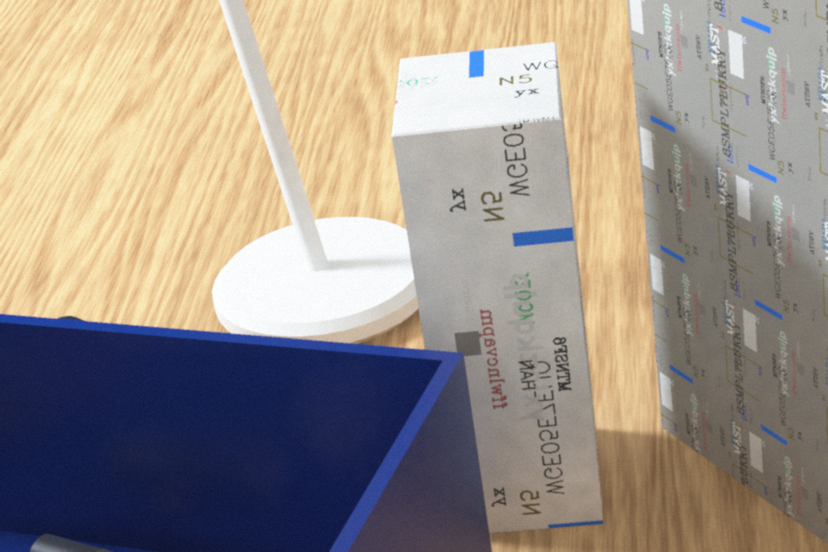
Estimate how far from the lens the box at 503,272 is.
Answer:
74.2 centimetres
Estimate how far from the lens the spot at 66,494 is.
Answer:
82.7 centimetres
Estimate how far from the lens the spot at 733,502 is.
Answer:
80.6 centimetres
